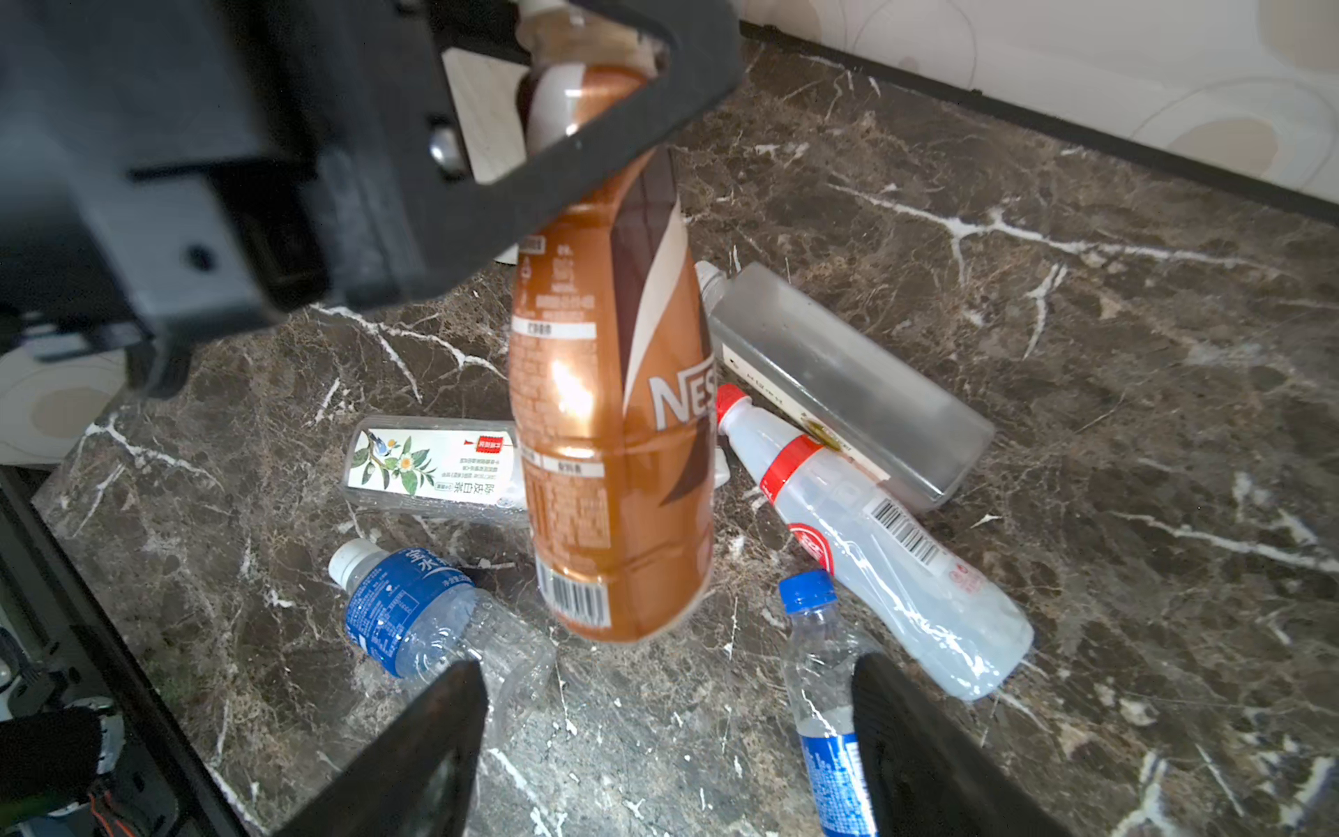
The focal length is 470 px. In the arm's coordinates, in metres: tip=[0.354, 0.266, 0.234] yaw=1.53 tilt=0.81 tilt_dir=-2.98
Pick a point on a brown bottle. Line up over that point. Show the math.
Brown bottle: at (611, 344)
Where the gripper would land: (736, 613)
Offset right in the image ≈ -0.010 m
Offset up in the image ≈ 0.066 m
Image right, in the arm's axes = (cos(yaw), sin(yaw)) = (cos(1.53), sin(1.53)) = (0.041, 0.999)
Image up, in the arm's axes = (-sin(yaw), cos(yaw)) = (-0.999, 0.041)
Move = offset right × image right + offset up × image up = -0.010 × (0.041, 0.999) + 0.066 × (-0.999, 0.041) = (-0.066, -0.007) m
Target = tip + move = (0.354, 0.266) + (-0.066, -0.007) = (0.288, 0.259) m
Distance to move = √((-0.066)² + (-0.007)²) = 0.066 m
Lined up before moving (within 0.02 m)? 0.066 ≥ 0.02, so no
